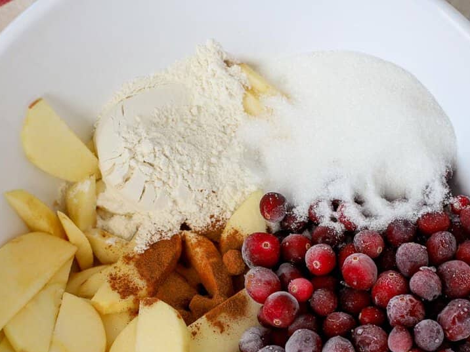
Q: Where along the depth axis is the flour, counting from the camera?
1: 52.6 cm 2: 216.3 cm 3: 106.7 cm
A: 1
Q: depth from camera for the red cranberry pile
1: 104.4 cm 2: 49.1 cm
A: 2
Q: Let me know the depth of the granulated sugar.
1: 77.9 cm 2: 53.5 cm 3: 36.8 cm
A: 2
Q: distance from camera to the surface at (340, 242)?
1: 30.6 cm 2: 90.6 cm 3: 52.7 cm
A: 3
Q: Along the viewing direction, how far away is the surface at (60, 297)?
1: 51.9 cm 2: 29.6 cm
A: 1
